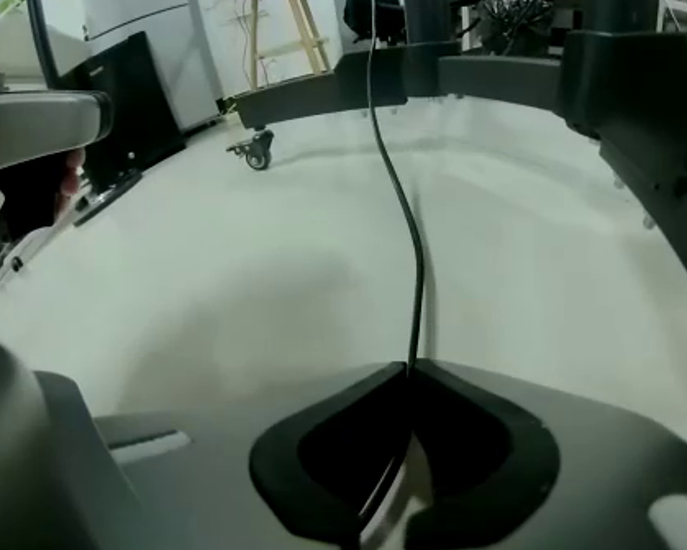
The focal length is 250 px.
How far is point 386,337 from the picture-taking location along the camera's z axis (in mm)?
133

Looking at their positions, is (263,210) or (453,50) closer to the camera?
(453,50)

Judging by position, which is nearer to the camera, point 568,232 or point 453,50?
point 568,232

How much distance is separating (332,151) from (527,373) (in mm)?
388

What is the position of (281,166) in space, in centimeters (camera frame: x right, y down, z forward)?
(-10.7, -17.1, 38.5)

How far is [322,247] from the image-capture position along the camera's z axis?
0.208 metres

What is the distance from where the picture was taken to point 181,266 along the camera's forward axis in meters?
0.258

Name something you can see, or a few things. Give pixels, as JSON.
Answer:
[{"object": "thin black cable", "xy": [420, 261]}]

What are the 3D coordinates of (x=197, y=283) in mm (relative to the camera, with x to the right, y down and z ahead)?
(-134, 10, 224)

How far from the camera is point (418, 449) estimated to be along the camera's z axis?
10.2 centimetres

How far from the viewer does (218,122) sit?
127.4 centimetres

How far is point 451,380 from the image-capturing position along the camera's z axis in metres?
0.083

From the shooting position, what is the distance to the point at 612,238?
0.117m

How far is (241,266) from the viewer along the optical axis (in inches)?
8.69

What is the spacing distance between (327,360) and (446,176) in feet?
0.716

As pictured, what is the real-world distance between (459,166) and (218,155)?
617 mm

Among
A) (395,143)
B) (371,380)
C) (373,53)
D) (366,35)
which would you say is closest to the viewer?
(371,380)

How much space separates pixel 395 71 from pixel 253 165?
26.6 centimetres
